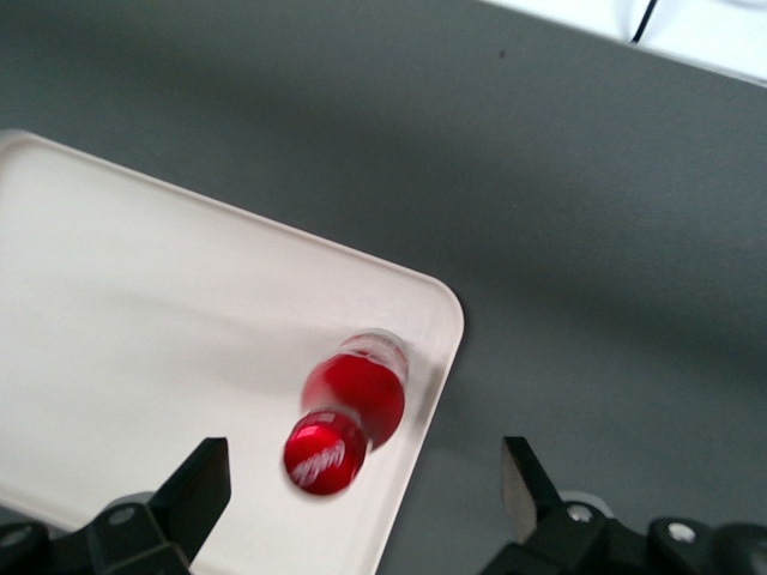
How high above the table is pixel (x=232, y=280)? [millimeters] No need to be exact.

0

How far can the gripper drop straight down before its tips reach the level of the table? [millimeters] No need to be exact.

184

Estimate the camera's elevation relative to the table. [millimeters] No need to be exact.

338

